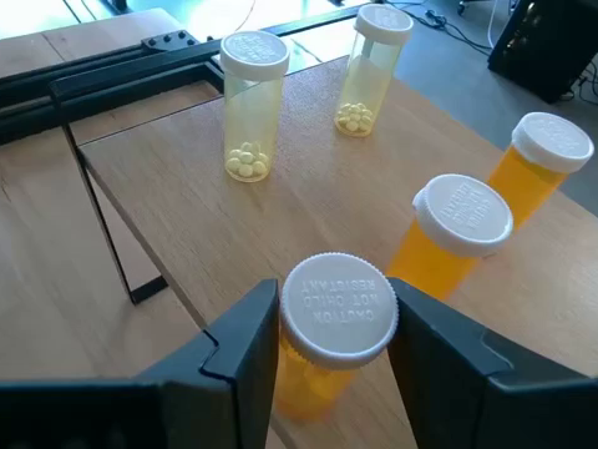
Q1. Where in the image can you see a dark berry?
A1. I don't see the dark berry anywhere in the frame.

